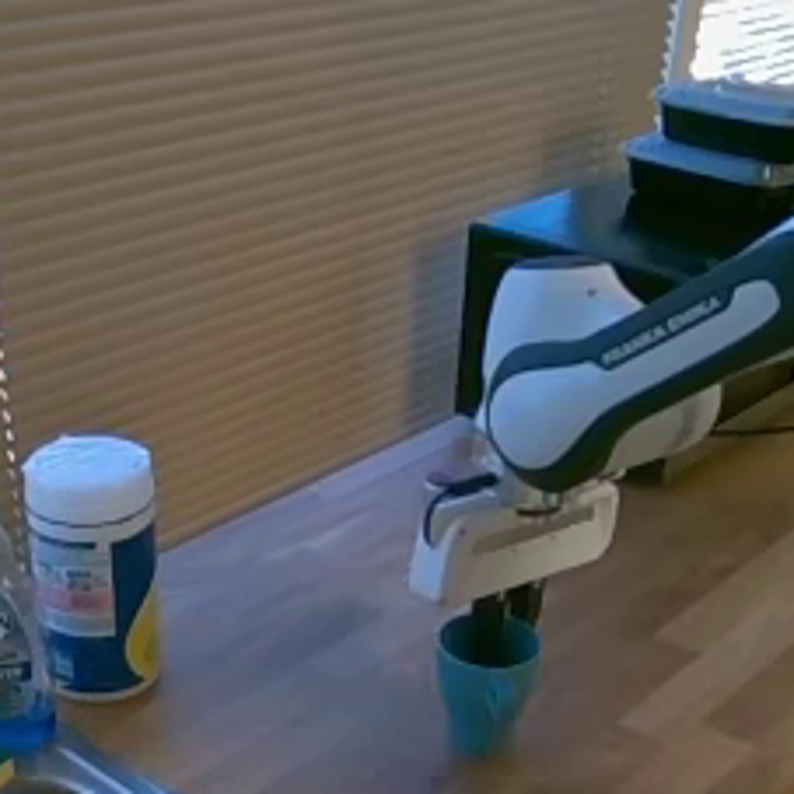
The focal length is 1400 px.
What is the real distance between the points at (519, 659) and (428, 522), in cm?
18.4
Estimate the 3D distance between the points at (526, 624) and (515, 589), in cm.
3.0
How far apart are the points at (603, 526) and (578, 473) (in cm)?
24.5
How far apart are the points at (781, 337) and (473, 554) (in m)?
0.315
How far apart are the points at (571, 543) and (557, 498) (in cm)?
8.3
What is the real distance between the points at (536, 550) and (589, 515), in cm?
6.2
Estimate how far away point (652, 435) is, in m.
0.926
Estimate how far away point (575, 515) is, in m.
1.112
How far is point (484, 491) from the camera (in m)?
1.057
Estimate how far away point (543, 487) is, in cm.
92.8
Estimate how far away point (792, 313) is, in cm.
77.9
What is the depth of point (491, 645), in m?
1.123
